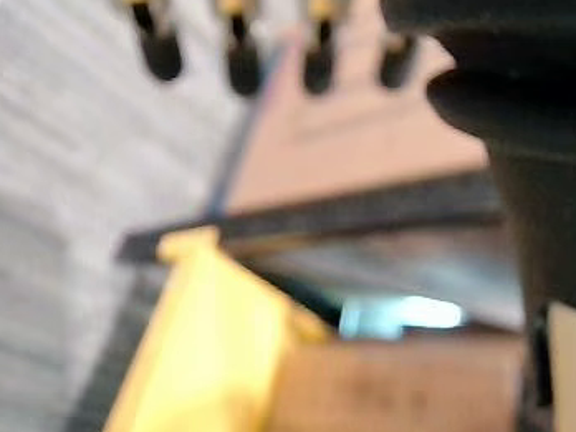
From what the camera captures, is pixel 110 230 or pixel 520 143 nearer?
pixel 520 143

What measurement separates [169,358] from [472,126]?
469mm

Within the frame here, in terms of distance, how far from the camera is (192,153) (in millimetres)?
809

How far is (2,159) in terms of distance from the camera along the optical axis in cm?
59.5

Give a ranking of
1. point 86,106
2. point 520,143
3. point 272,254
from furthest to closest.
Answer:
1. point 86,106
2. point 272,254
3. point 520,143

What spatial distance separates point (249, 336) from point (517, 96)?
0.524 metres

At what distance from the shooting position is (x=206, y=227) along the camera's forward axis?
22.58 inches

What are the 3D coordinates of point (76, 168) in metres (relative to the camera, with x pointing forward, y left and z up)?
(0.662, 0.286, 0.065)

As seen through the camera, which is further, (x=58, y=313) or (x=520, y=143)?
(x=58, y=313)

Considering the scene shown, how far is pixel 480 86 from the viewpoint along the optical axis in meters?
0.074

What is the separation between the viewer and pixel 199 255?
21.42 inches

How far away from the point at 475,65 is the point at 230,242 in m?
0.455

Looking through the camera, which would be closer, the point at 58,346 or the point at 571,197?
the point at 571,197

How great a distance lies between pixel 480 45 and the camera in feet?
0.231

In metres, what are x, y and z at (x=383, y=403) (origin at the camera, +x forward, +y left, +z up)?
(0.481, -0.089, -0.173)

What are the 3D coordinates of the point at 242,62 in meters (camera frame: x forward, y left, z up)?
(0.142, 0.013, 0.044)

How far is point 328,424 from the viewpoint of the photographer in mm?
503

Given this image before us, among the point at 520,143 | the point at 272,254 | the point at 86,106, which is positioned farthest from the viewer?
the point at 86,106

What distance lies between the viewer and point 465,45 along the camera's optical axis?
0.237 ft

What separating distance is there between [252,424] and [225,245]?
20.0 cm

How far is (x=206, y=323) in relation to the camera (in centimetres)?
52.8

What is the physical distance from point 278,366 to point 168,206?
0.315 m

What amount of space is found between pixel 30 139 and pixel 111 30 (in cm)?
21.2
